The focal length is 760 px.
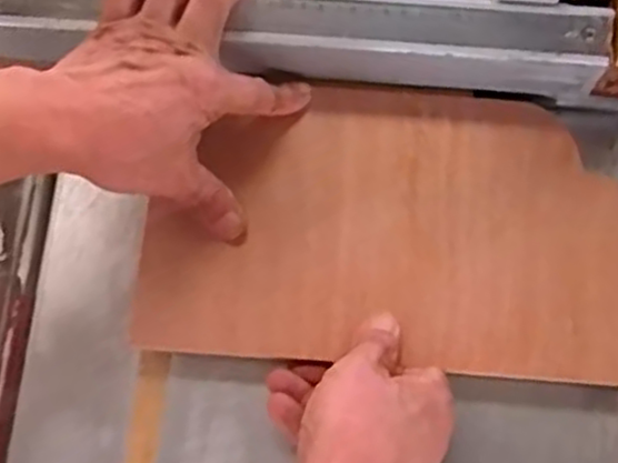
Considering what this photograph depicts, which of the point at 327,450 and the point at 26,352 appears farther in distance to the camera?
the point at 26,352

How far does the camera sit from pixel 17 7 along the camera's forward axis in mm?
468

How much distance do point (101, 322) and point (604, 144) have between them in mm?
350

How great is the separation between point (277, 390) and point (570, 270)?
0.190 metres

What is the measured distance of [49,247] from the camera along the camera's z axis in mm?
499

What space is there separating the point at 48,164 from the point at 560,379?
31.0 cm

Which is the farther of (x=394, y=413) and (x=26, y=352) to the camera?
(x=26, y=352)

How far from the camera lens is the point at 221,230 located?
1.539 feet

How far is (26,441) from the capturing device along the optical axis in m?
0.468

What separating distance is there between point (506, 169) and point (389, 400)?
0.176 metres

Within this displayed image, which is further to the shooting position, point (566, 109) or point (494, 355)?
point (566, 109)

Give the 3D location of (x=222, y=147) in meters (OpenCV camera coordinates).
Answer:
(-0.055, -0.054, 0.490)

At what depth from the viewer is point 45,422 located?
1.545 feet

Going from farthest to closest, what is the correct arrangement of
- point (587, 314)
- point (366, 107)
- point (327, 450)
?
point (366, 107) → point (587, 314) → point (327, 450)

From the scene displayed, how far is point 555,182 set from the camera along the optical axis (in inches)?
18.50

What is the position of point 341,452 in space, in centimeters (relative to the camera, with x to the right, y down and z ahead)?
(1.6, 10.7, 36.7)

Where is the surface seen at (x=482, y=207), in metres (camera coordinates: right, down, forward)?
(0.108, -0.015, 0.471)

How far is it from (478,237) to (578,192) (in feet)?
0.223

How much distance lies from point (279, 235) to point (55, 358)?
6.33 inches

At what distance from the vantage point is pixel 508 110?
1.609 feet

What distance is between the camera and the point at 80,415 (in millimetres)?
468

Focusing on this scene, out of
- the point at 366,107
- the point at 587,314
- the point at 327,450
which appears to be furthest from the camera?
the point at 366,107

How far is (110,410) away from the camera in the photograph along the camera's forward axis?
0.466m
